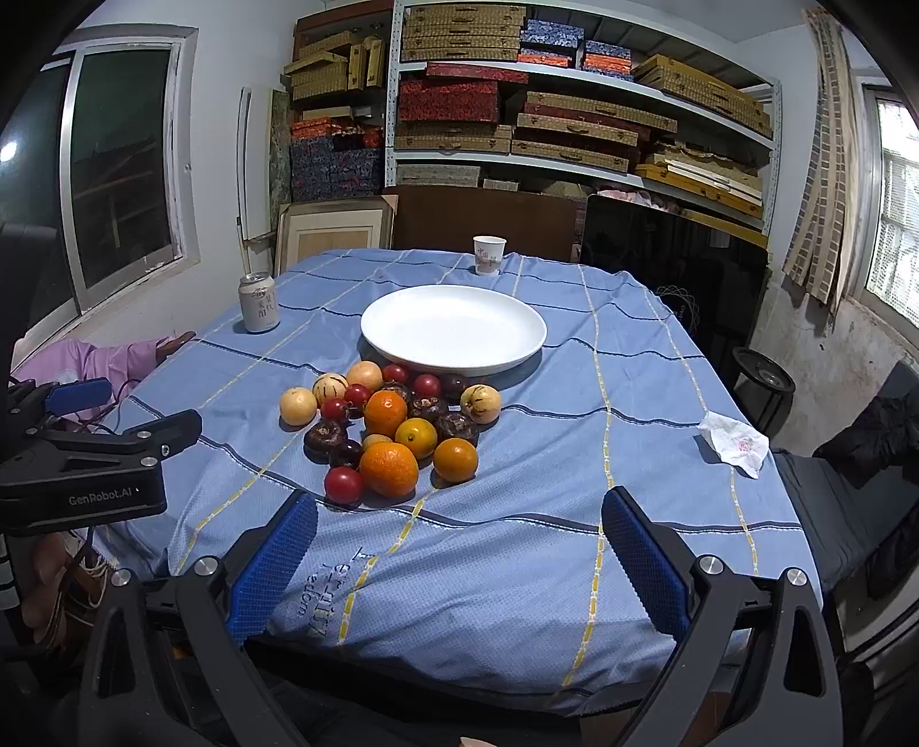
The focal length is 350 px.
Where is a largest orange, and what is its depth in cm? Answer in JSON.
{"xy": [387, 468], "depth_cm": 26.1}
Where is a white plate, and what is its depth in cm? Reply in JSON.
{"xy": [429, 328], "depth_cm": 51.7}
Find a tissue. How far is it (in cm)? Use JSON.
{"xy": [741, 447], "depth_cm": 30.5}
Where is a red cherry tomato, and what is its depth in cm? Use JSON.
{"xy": [343, 483], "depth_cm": 25.8}
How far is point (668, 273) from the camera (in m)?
1.337
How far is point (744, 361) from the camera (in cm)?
118.8
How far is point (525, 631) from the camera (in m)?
0.184
